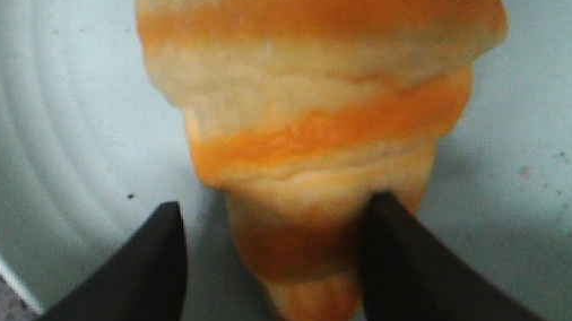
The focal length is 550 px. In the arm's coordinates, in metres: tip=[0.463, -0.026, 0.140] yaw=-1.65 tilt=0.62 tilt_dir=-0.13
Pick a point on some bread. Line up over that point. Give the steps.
Bread: pixel (319, 11)
Spot straight below the gripper: (283, 240)
Offset right in the image ~ 0.007 m
Offset up in the image ~ 0.042 m
Image right, in the arm's axes = (cos(yaw), sin(yaw)) = (cos(-1.65), sin(-1.65)) = (-0.079, -0.997)
Image up, in the arm's axes = (-sin(yaw), cos(yaw)) = (0.997, -0.079)
Move = offset right * image right + offset up * image up = 0.007 * (-0.079, -0.997) + 0.042 * (0.997, -0.079) = (0.041, -0.010) m
New position = tip + move = (0.463, -0.026) + (0.041, -0.010) = (0.504, -0.036) m
Length of the move = sqrt(0.041**2 + (-0.010)**2) = 0.042 m
Lined up before moving (within 0.02 m)? 0.042 >= 0.02, so no
